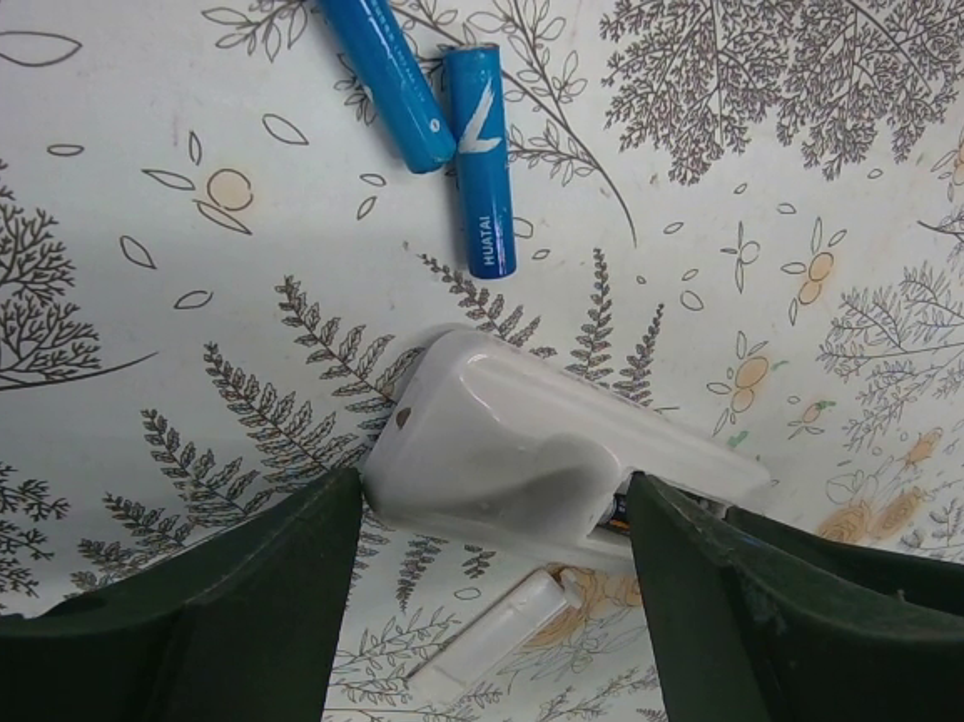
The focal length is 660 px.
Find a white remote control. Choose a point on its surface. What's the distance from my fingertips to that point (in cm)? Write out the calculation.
Where the fingertips would meet: at (493, 486), depth ≈ 14.9 cm
White remote control: at (538, 450), depth ≈ 15.3 cm
Ahead = object depth - fingertip depth = 15.3 - 14.9 = 0.4 cm
Right of the fingertips ≈ 1.0 cm
Down from the fingertips ≈ -0.8 cm
Distance = √(ahead² + right² + down²) = √(0.4² + 1.0² + (-0.8)²) = 1.3 cm
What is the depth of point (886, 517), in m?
0.298
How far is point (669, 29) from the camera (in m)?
0.136
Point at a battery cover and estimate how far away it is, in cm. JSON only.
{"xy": [488, 632], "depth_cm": 20.7}
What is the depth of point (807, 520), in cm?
26.6
